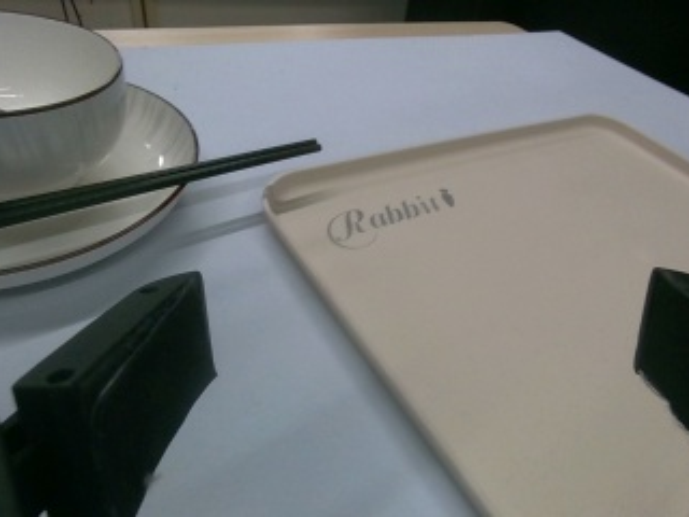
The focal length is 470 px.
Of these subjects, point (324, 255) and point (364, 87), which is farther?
point (364, 87)

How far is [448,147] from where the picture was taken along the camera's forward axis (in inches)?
13.95

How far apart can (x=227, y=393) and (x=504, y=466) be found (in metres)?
0.117

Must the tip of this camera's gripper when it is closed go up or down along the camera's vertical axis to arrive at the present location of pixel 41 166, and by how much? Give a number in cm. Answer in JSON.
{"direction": "up", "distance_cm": 4.7}

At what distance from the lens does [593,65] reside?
0.586 m

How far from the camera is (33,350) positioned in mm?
198

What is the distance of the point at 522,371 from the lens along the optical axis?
0.221 m

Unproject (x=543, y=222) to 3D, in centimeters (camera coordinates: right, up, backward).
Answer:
(13.7, 2.4, -31.2)

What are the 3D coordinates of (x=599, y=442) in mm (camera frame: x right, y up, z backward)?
(113, -82, -199)

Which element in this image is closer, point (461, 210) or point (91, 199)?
point (91, 199)

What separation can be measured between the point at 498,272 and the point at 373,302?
0.271ft

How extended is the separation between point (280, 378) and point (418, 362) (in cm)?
6.3

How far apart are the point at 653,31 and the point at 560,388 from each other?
32.24 inches

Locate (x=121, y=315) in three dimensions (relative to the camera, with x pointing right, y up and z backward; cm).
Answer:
(-3.5, -0.9, -7.7)

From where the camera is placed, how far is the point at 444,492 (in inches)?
6.98

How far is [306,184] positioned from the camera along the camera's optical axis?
30.0 cm

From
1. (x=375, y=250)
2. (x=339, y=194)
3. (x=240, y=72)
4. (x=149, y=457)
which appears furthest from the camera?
(x=240, y=72)

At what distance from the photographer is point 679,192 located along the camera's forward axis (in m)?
0.374

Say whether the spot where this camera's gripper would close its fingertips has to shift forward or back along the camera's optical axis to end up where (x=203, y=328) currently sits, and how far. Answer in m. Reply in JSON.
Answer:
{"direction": "back", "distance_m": 0.021}

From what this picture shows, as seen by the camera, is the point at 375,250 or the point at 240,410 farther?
the point at 375,250

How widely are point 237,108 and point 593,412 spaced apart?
0.311m

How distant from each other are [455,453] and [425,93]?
34.8 cm

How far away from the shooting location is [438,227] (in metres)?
0.292

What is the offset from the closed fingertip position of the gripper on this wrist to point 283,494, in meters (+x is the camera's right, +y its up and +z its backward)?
(-0.040, -0.078, -0.058)

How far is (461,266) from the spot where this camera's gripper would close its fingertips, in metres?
0.165

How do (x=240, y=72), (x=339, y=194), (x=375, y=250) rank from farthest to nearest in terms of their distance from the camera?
1. (x=240, y=72)
2. (x=339, y=194)
3. (x=375, y=250)

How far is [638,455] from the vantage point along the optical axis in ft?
0.644
